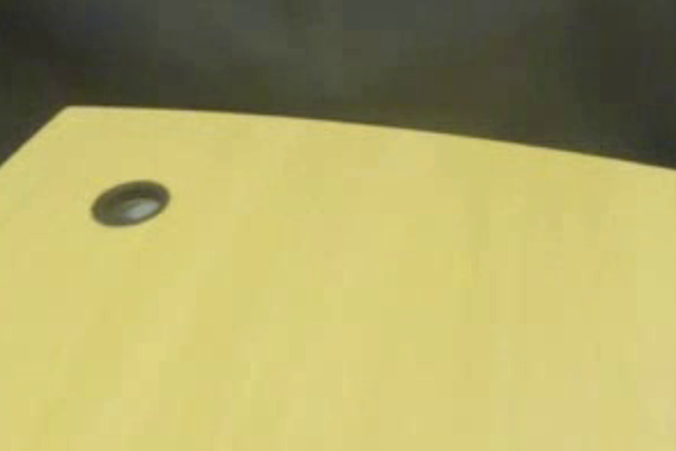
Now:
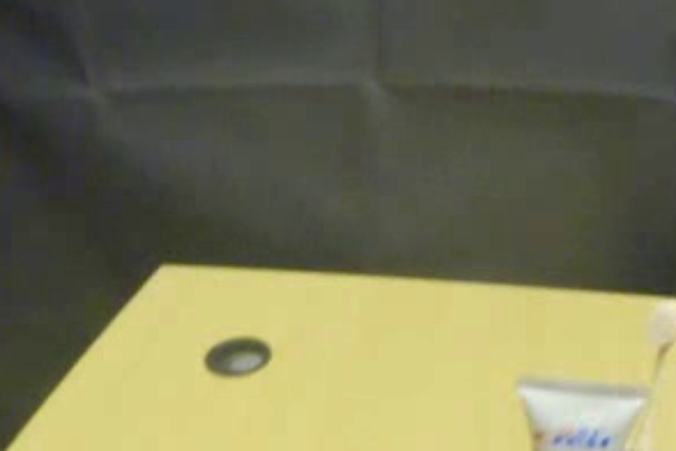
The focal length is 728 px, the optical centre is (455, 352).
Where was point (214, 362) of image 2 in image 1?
[105, 208]
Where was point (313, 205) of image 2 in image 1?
[246, 47]
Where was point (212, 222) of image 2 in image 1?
[127, 59]
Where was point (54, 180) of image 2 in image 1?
out of view
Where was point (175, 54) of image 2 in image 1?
out of view
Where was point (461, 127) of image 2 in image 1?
out of view
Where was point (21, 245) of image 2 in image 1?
out of view
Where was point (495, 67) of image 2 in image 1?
out of view
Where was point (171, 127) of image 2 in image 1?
out of view
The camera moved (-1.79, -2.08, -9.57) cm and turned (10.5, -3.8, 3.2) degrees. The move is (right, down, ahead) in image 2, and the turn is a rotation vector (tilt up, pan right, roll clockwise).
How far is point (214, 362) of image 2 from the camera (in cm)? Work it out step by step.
Same point in image 1: (105, 208)
Lens distortion: too large to triangulate
Depth ≈ 56.8 cm
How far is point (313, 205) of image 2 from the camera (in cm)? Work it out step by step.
Same point in image 1: (246, 47)
Lens distortion: too large to triangulate
Depth ≈ 82.8 cm
